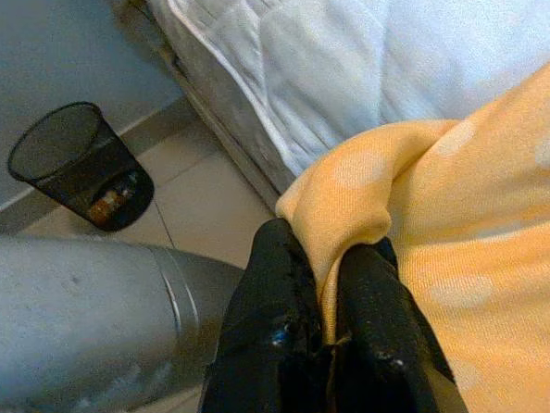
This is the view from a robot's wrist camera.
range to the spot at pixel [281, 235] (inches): 3.1
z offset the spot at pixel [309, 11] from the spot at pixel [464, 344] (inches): 5.3
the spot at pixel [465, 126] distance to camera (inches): 3.7
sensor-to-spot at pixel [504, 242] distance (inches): 3.6
